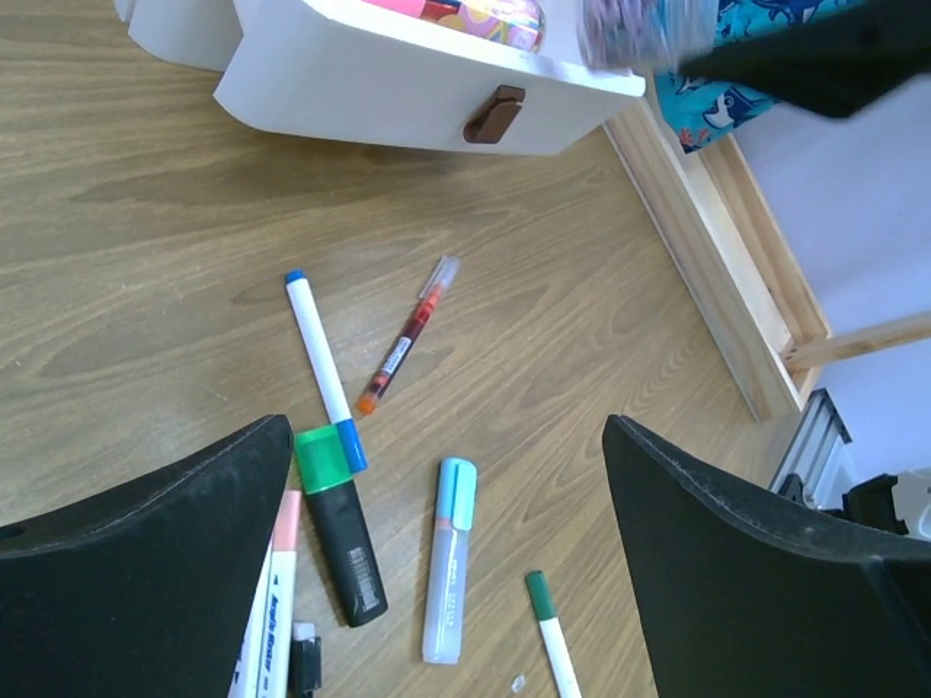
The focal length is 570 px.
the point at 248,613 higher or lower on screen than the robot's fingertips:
lower
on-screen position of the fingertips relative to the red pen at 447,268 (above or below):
below
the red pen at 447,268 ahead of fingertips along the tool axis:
24 centimetres
